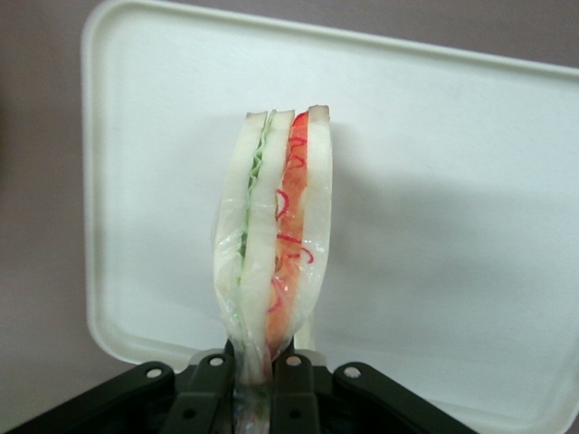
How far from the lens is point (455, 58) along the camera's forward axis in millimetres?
206

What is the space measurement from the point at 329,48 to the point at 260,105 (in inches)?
2.16

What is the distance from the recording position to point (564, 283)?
0.239 metres

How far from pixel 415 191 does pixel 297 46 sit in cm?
11.9

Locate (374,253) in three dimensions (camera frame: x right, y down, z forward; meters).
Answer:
(0.058, 0.023, 0.248)

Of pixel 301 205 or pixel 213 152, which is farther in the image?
pixel 213 152

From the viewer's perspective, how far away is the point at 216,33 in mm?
217

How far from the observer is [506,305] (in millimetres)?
249

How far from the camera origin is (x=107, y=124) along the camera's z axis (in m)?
0.241

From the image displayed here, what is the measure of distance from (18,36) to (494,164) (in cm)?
32.1

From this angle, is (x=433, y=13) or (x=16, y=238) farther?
(x=16, y=238)

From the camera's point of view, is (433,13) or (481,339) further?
(481,339)

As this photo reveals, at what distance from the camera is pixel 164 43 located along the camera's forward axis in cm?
22.2

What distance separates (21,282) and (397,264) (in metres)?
0.305

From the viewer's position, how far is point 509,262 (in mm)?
239

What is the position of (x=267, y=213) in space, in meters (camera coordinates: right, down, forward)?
(-0.009, -0.003, 0.133)

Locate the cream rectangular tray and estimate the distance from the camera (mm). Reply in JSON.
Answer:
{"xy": [452, 181], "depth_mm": 227}

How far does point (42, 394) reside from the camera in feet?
1.074
